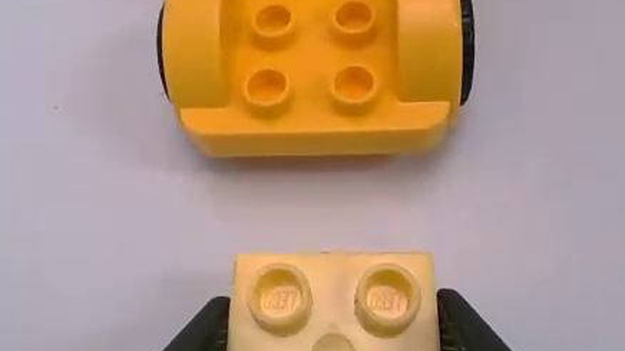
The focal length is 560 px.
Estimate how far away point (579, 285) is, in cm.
10.6
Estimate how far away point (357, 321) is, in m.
0.085
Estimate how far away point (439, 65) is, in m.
0.101
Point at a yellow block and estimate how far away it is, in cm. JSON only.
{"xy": [298, 52], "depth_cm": 11.0}
